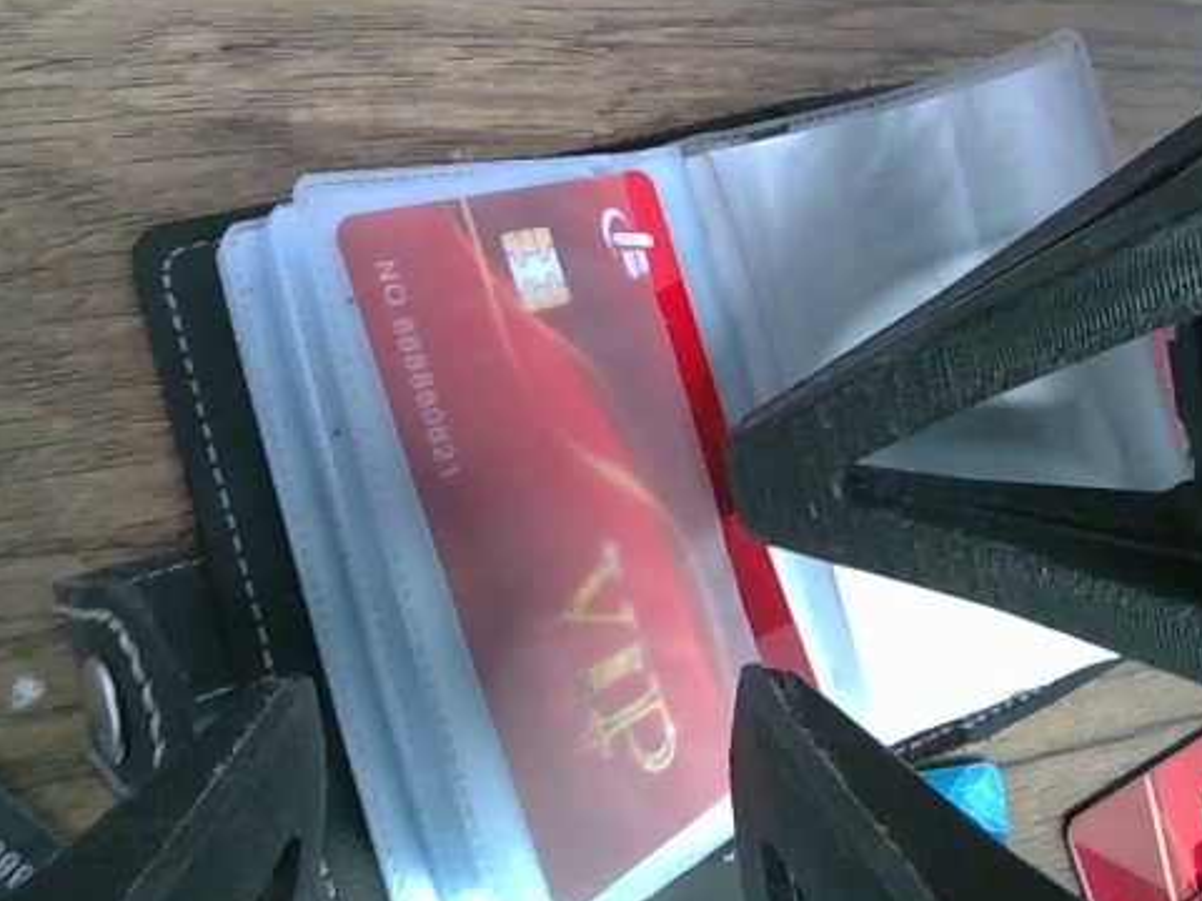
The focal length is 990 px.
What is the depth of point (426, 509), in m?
0.120
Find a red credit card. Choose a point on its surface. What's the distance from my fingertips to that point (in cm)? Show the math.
Where the fingertips would meet: pixel (529, 733), depth ≈ 9.5 cm
Red credit card: pixel (527, 311), depth ≈ 12.8 cm
Ahead = object depth − fingertip depth = 12.8 − 9.5 = 3.3 cm
Right of the fingertips ≈ 0.0 cm
Down from the fingertips ≈ -4.3 cm
Total distance = √(ahead² + right² + down²) = √(3.3² + 0.0² + (-4.3)²) = 5.4 cm
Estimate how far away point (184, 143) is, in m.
0.134
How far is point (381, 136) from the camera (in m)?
0.143
